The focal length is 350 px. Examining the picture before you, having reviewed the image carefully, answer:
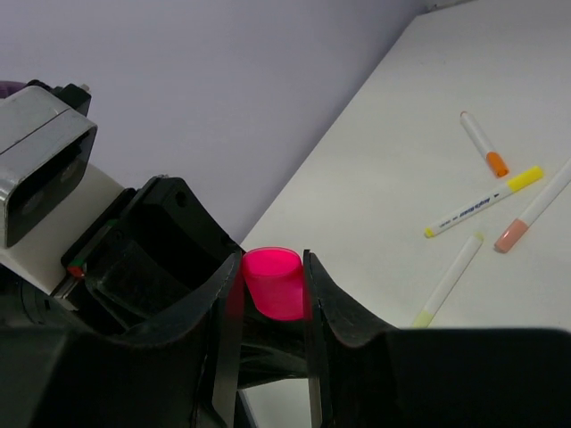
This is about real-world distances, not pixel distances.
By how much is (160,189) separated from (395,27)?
2.194ft

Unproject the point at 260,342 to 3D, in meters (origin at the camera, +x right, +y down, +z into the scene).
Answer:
(-0.012, 0.056, 0.157)

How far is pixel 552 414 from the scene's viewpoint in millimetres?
30

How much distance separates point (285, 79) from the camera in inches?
26.32

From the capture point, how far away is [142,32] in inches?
21.91

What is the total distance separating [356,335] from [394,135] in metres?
0.461

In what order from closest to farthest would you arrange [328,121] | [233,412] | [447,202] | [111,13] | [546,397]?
[546,397] < [233,412] < [447,202] < [111,13] < [328,121]

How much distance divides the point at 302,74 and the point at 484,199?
45.8 cm

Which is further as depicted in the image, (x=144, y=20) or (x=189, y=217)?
(x=144, y=20)

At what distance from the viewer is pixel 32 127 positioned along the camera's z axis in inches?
4.08

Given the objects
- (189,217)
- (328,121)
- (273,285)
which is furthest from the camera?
(328,121)

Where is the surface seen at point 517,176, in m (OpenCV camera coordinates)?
(0.213, -0.037, 0.322)

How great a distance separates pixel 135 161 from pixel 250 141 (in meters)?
0.212

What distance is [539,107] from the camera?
345 mm

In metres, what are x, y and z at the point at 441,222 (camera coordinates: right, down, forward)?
(0.156, 0.006, 0.356)

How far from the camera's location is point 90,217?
0.467ft

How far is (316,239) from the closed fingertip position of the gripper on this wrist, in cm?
34.9

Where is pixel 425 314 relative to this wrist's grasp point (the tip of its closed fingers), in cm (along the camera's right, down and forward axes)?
(13.1, 7.0, 17.1)

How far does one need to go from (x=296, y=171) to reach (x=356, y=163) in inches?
5.70

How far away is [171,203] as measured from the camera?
161mm

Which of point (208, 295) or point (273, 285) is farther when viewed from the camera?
point (273, 285)

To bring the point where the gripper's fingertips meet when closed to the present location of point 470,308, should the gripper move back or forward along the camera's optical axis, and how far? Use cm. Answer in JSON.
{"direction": "forward", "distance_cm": 14.5}

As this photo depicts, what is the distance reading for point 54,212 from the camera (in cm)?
13.5

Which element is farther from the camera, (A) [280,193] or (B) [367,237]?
(A) [280,193]

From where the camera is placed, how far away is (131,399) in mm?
44

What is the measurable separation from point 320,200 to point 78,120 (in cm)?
43.7

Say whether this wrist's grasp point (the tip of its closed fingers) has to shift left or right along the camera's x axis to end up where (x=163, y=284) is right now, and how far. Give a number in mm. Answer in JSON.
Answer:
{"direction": "left", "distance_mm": 46}
